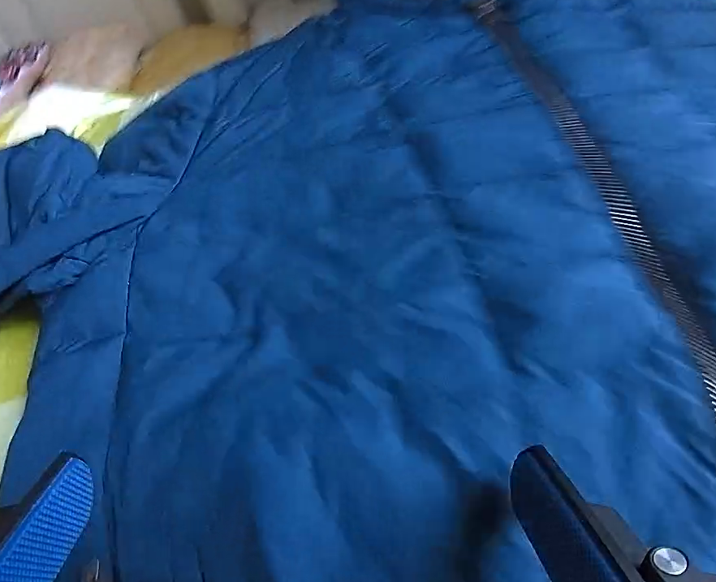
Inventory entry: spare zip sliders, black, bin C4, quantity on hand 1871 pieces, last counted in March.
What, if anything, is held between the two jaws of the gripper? Nothing appears to be held between the jaws, which are spread apart.
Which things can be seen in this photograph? The photograph shows a blue padded jacket with a dark zip, a yellow-green and white surface beneath it, some partly visible tan and yellowish items at the back, and two gripper jaws.
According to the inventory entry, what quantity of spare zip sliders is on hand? 1871 pieces
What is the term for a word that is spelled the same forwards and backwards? Such a word is called a palindrome.
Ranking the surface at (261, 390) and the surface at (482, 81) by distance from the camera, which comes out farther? surface at (482, 81)
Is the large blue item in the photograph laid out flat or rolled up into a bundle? It is laid out flat.
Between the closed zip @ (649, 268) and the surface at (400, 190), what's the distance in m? 0.106
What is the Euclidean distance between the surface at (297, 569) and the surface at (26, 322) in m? 0.198
